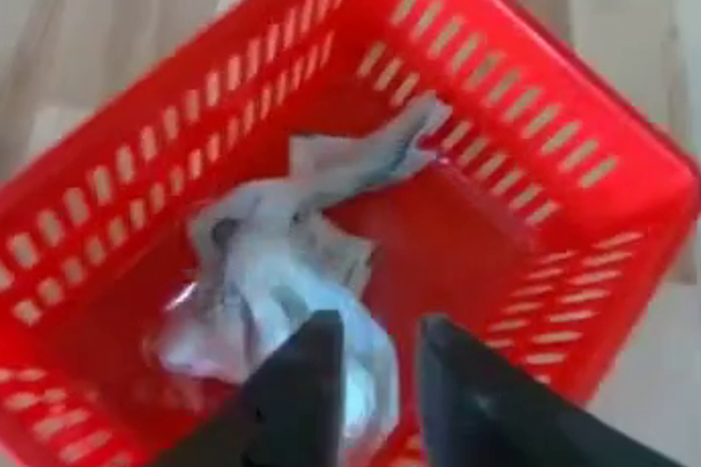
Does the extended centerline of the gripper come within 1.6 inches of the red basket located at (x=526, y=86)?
No
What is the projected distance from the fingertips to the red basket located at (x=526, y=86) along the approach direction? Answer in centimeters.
Roughly 8.8 centimeters
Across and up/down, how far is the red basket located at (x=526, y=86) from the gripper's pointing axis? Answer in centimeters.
Right 4.5 centimeters; up 3.2 centimeters
